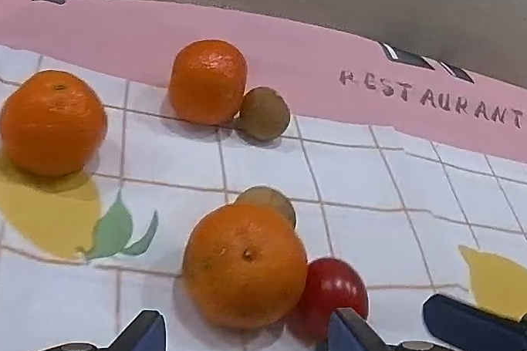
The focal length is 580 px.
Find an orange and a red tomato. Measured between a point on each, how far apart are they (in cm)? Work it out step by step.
Orange: pixel (245, 261), depth ~ 20.2 cm
Red tomato: pixel (331, 285), depth ~ 22.2 cm
Difference in the image plane ~ 3.6 cm
Depth difference = 22.2 - 20.2 = 2.0 cm
Total distance = sqrt(difference in the image plane**2 + depth difference**2) = sqrt(3.6**2 + 2.0**2) = 4.1 cm
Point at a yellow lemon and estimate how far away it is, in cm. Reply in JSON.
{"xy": [507, 288], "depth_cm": 28.6}
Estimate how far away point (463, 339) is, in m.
0.194
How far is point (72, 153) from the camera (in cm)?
23.3
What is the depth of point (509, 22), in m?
0.459
